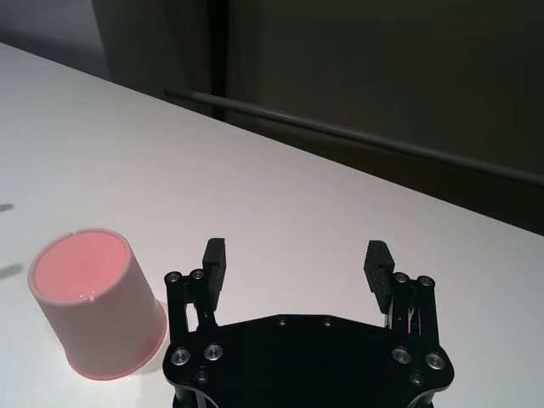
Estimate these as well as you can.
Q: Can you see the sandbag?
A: no
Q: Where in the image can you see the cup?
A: column 96, row 315
